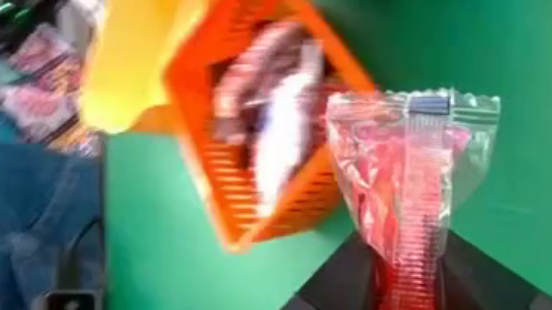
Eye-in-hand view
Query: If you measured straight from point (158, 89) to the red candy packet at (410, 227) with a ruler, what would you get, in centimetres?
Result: about 38.2 centimetres
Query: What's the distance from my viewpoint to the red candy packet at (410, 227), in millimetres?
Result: about 92 millimetres
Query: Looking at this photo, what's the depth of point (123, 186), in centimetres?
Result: about 47.6 centimetres
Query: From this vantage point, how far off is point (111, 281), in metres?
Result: about 0.455 metres
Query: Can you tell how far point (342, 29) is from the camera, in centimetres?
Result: about 31.6 centimetres
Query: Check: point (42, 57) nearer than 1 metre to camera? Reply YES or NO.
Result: NO
